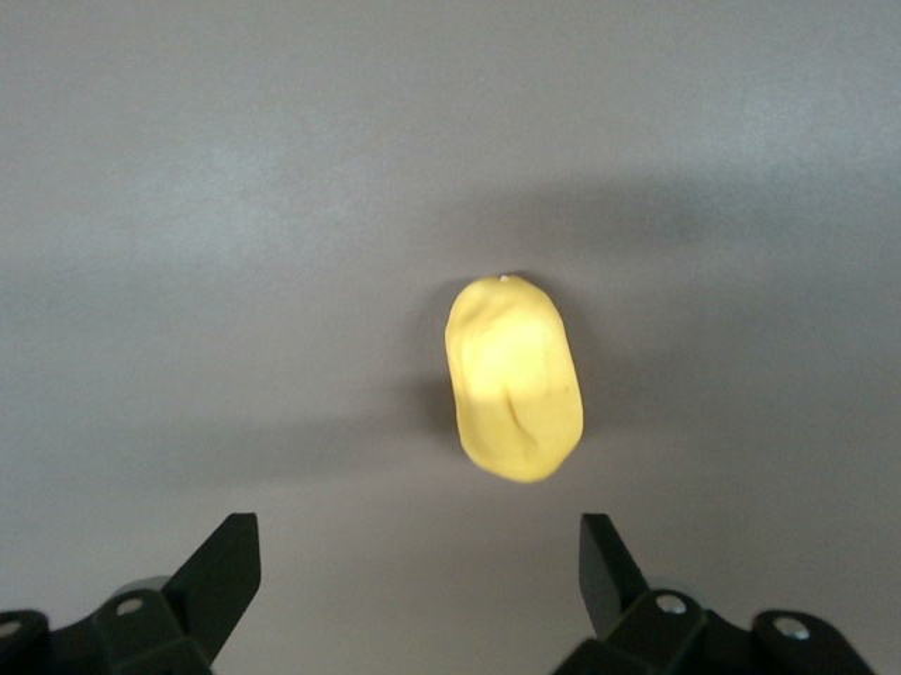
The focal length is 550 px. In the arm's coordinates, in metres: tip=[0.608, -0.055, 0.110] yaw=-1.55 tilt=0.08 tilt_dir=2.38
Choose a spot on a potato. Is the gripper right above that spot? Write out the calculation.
Potato: at (514, 378)
Spot straight below the gripper: (446, 436)
Gap right in the picture ≈ 0.031 m
Gap up in the picture ≈ 0.041 m
Picture right, in the arm's axes = (cos(yaw), sin(yaw)) = (cos(-1.55), sin(-1.55)) = (0.021, -1.000)
Picture up, in the arm's axes = (-sin(yaw), cos(yaw)) = (1.000, 0.021)
Move = gap right × picture right + gap up × picture up = 0.031 × (0.021, -1.000) + 0.041 × (1.000, 0.021) = (0.042, -0.030) m
New position = tip + move = (0.608, -0.055) + (0.042, -0.030) = (0.650, -0.085) m
Length of the move = √(0.042² + (-0.030)²) = 0.052 m
Lined up (within 0.02 m)? 0.052 ≥ 0.02, so no
